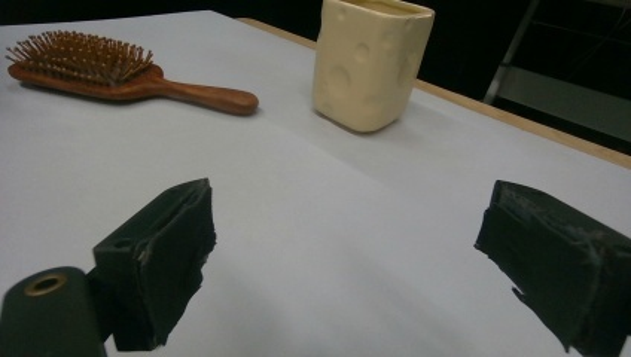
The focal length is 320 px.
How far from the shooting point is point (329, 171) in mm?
267

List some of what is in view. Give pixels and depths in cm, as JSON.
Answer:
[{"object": "hairbrush", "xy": [119, 72], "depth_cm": 30.6}, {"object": "cup", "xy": [371, 63], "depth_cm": 27.2}]

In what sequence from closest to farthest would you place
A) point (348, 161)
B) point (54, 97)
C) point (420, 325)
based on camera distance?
point (420, 325) < point (348, 161) < point (54, 97)

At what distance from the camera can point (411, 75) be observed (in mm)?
307

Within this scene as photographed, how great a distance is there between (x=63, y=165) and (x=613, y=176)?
1.587 ft

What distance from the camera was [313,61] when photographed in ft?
1.561

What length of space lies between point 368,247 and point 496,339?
0.271ft

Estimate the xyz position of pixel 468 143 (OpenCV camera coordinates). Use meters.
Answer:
(0.159, -0.036, 0.334)

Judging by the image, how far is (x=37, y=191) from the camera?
8.34 inches

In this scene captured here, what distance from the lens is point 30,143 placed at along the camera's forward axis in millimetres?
249

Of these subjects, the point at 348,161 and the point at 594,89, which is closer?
the point at 348,161

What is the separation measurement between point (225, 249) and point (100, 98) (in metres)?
0.234

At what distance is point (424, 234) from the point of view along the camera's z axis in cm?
22.3

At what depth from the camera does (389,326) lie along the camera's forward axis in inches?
6.56

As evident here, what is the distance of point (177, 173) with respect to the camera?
243 millimetres

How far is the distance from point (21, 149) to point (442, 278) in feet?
1.029

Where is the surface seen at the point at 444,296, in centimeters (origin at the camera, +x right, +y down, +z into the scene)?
(7.4, 6.8, 18.4)

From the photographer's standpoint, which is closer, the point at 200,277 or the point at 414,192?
the point at 200,277
